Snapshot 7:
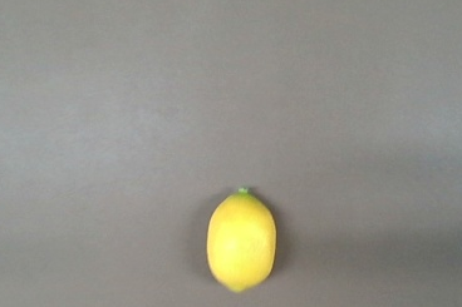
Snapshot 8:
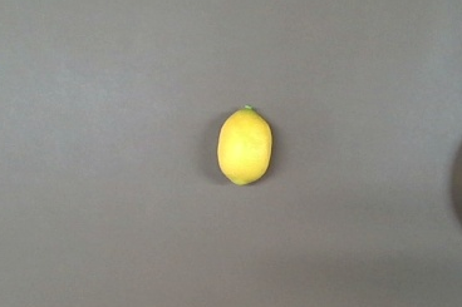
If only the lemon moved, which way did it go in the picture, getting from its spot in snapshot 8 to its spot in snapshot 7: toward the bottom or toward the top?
toward the bottom
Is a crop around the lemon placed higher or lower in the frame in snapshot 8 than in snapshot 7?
higher
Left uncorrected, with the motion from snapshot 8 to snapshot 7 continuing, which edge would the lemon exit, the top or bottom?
bottom
